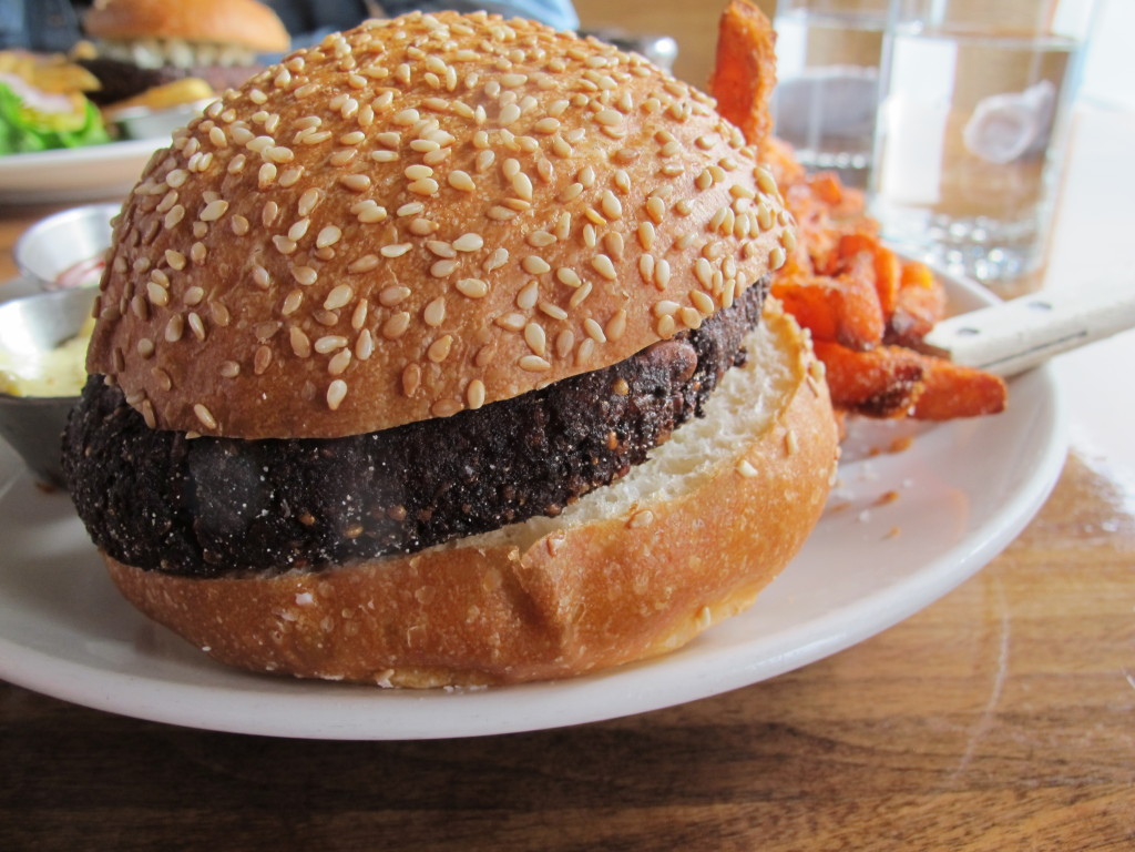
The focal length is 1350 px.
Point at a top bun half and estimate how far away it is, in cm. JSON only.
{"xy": [422, 229], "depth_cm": 18.4}
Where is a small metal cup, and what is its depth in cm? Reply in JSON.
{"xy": [63, 242], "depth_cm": 36.4}
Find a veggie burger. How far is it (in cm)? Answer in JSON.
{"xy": [450, 365], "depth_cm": 18.1}
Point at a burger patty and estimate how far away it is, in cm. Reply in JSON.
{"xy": [381, 469], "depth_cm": 18.6}
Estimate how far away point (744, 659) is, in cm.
19.1
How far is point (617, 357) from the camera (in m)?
0.19
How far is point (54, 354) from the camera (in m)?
0.28
